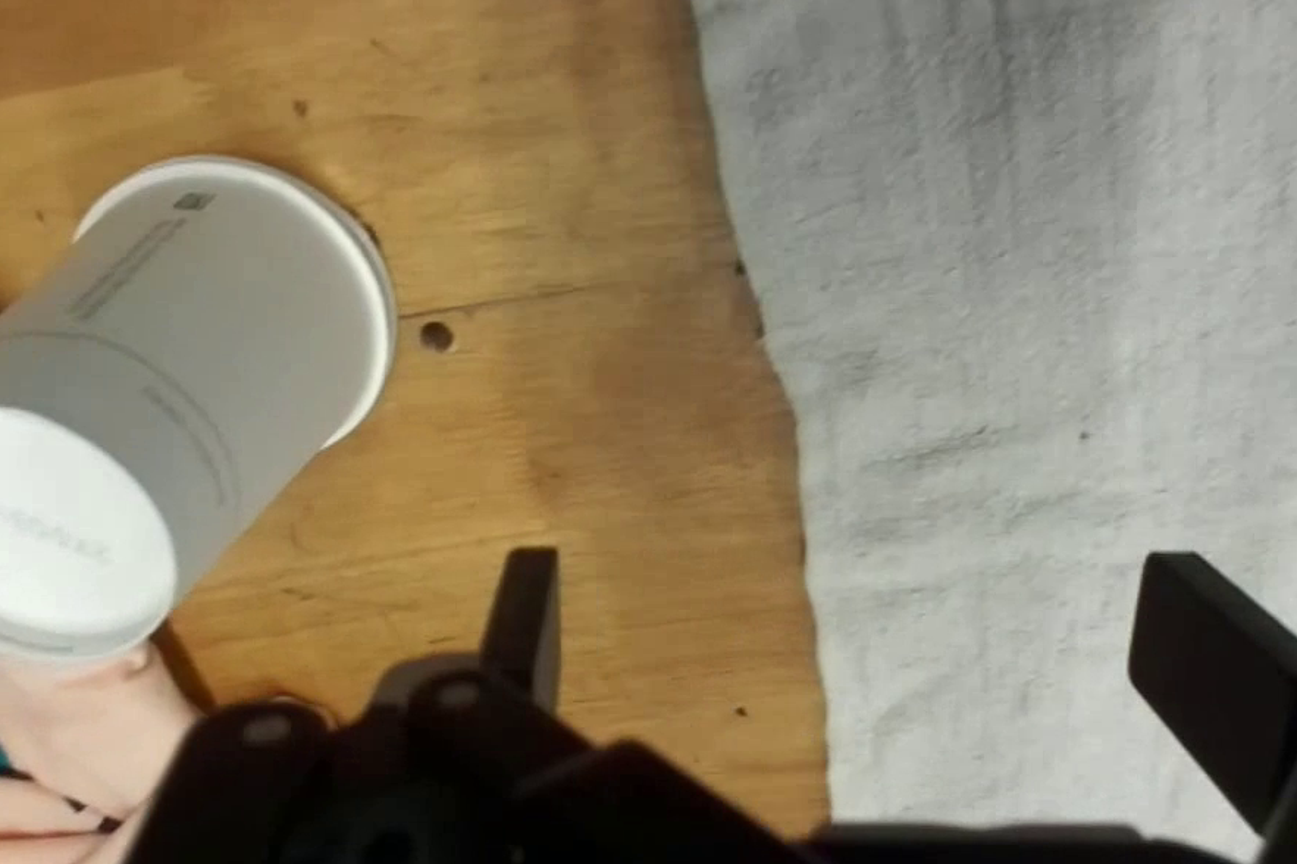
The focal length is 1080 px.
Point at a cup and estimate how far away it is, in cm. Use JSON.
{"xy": [97, 445], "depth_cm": 19.7}
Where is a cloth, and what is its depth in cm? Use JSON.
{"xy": [1149, 149], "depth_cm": 27.5}
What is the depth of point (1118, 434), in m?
0.314
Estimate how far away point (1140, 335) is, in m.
0.299
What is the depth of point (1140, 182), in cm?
27.9
